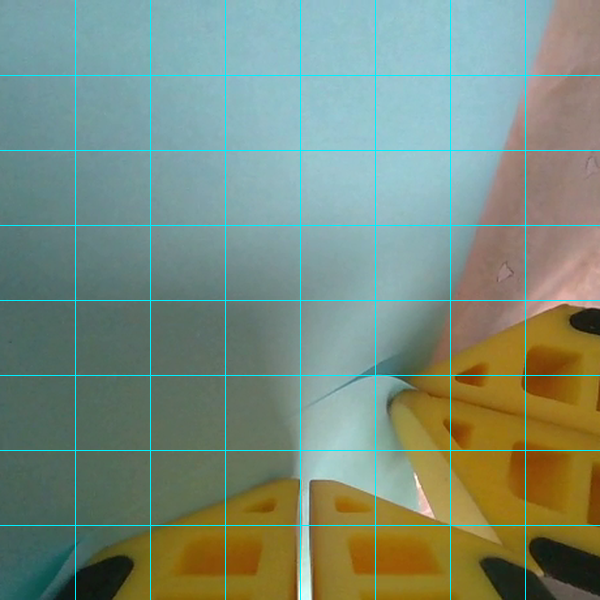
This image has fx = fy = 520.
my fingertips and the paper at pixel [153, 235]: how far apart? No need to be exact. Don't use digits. six centimetres
